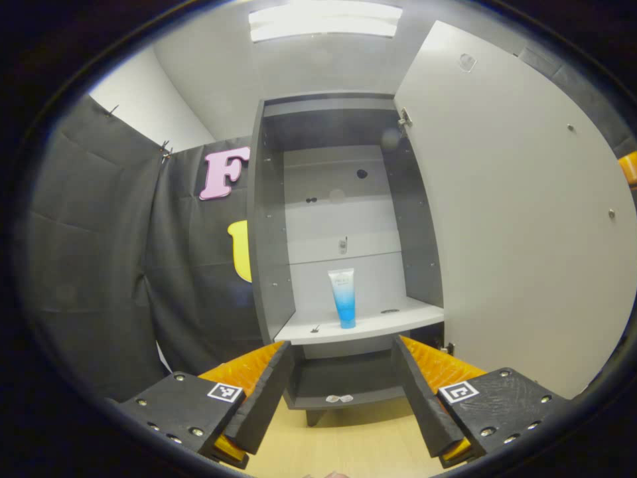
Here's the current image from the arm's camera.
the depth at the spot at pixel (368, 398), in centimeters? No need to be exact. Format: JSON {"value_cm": 34}
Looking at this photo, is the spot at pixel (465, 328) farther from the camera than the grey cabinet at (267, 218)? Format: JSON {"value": false}
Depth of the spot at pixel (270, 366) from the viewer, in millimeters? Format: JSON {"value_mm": 102}
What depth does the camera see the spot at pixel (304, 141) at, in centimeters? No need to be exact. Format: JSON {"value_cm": 71}
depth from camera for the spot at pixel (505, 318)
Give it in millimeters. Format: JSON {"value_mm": 189}
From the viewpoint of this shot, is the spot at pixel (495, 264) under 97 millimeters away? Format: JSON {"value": false}
